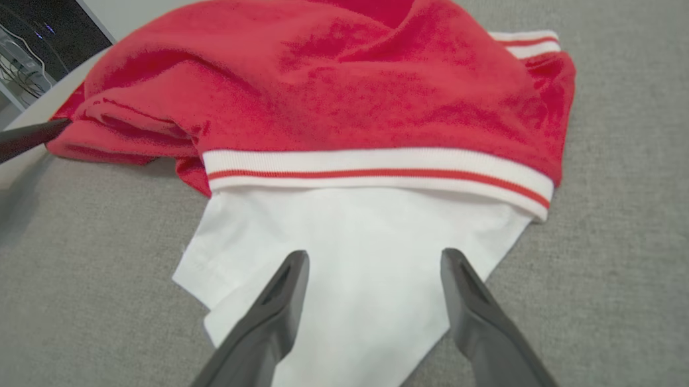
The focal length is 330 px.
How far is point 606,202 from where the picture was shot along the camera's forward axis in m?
0.129

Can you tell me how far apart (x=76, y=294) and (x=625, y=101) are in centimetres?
32.7

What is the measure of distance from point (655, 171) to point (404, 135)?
0.111 meters

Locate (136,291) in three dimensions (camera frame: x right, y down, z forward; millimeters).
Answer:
(-116, 55, 185)

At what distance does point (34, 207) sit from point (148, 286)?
7.09 inches

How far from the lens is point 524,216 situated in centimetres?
13.3

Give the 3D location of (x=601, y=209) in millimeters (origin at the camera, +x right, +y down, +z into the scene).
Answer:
(107, 6, 128)

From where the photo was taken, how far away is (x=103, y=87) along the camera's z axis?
24.0 cm

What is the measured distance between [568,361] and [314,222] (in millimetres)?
116

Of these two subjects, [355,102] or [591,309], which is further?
[355,102]

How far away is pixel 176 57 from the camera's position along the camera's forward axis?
21.5 centimetres

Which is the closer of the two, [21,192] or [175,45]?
[175,45]

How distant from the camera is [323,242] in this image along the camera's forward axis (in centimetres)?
14.7

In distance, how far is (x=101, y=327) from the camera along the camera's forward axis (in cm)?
18.0

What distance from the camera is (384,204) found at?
151 millimetres

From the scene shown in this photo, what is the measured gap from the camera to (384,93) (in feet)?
0.545

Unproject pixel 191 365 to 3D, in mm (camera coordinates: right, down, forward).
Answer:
(-71, 79, 148)

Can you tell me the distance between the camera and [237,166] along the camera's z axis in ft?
0.585

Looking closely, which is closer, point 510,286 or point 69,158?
point 510,286

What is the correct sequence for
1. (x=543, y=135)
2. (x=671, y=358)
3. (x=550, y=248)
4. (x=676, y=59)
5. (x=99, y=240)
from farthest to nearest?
(x=99, y=240), (x=676, y=59), (x=543, y=135), (x=550, y=248), (x=671, y=358)

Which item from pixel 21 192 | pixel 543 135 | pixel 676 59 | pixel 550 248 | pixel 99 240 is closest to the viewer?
pixel 550 248

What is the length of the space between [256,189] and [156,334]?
89 mm

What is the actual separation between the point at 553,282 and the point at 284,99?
151 millimetres
